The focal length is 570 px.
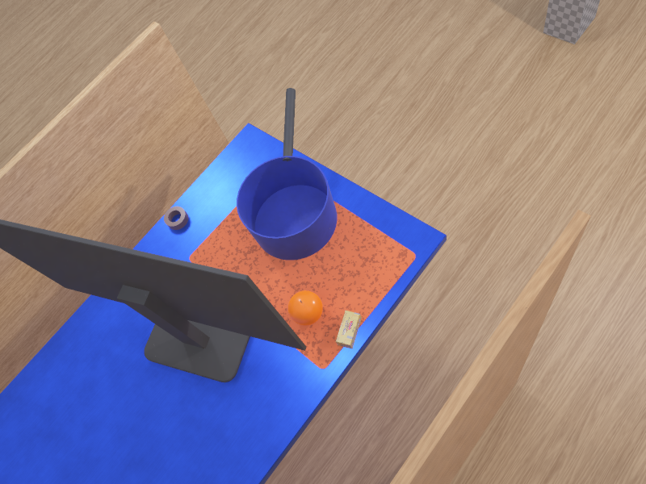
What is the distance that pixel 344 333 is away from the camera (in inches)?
44.13

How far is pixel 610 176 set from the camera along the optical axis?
2.07m

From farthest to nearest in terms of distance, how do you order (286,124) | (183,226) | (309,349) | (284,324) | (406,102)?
(406,102) > (183,226) > (286,124) > (309,349) > (284,324)

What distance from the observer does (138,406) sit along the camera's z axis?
1.17m

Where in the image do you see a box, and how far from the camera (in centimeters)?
(348, 329), 112.3 centimeters

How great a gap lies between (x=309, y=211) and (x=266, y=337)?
1.207ft

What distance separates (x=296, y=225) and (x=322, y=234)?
97 millimetres

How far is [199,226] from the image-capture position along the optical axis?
1340 mm

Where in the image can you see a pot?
[287, 201]

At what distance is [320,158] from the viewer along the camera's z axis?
93.33 inches

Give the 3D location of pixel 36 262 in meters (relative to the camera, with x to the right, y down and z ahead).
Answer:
(-0.522, 0.038, 1.034)

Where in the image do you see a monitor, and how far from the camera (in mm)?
[161,298], 985 mm

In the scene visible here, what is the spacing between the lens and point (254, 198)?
1284 mm

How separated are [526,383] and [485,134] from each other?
0.99m

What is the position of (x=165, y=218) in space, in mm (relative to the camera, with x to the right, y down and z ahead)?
(-375, -57, 1347)

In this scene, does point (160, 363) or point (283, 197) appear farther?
point (283, 197)

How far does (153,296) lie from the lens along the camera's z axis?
97.1cm

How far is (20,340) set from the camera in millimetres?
1493
